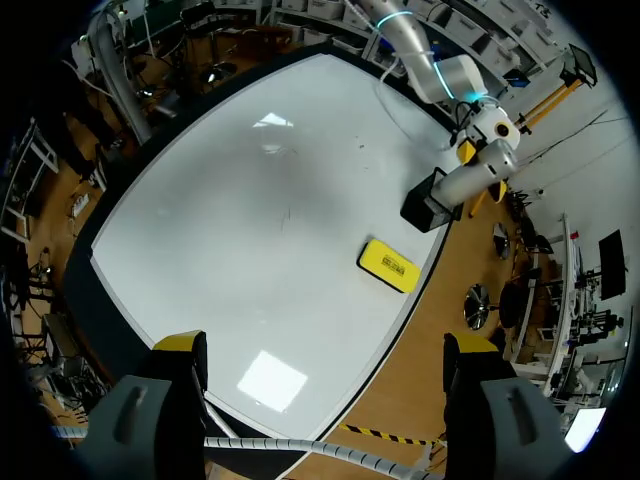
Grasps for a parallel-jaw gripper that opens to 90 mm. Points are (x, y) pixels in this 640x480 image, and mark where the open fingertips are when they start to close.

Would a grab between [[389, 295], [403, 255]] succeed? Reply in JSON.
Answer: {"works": true}

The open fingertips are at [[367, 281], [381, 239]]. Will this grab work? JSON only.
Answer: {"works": true}

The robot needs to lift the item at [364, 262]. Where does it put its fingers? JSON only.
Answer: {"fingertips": [[391, 299], [404, 252]]}

